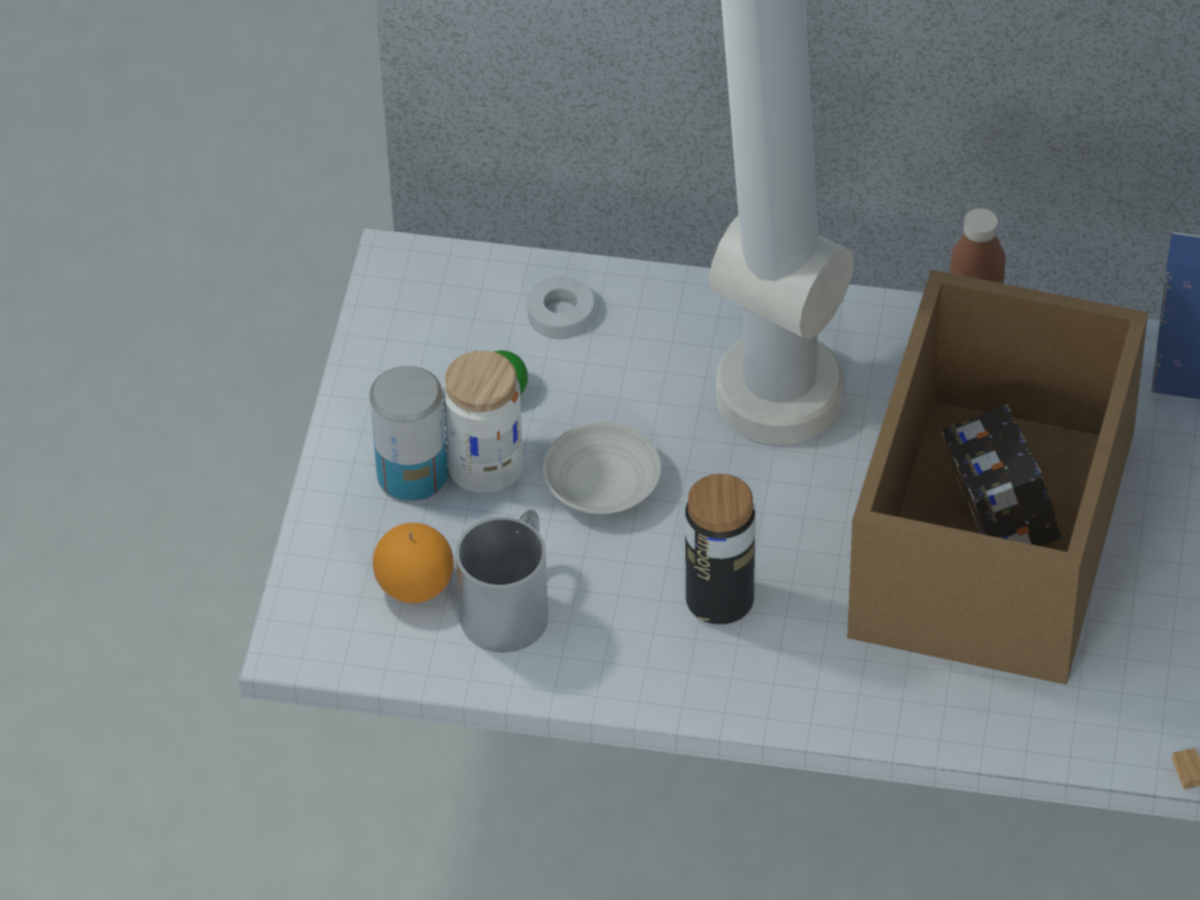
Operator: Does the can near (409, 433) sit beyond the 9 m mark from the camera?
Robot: no
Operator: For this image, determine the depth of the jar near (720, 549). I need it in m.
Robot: about 3.86 m
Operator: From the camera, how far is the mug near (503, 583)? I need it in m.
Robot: about 3.98 m
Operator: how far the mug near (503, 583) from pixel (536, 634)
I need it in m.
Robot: about 0.07 m
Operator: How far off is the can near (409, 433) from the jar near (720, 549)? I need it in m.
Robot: about 0.31 m
